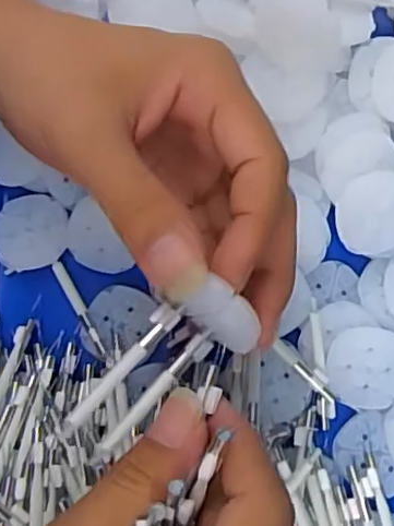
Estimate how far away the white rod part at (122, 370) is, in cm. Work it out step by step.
Edges: (179, 307), (62, 433)
Real size ≈ 5.5 cm
Apparent size = √((179 − 62)² + (433 − 307)²) = 172 px
Focal length ≈ 650 px
Depth = focal length × real size ÷ apparent size = 650 × 5.5 ÷ 172 = 20.8 cm
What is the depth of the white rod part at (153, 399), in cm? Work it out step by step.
Edges: (208, 334), (93, 463)
Real size ≈ 5.6 cm
Apparent size = √((208 − 93)² + (463 − 334)²) = 173 px
Depth = focal length × real size ÷ apparent size = 650 × 5.6 ÷ 173 = 21.0 cm
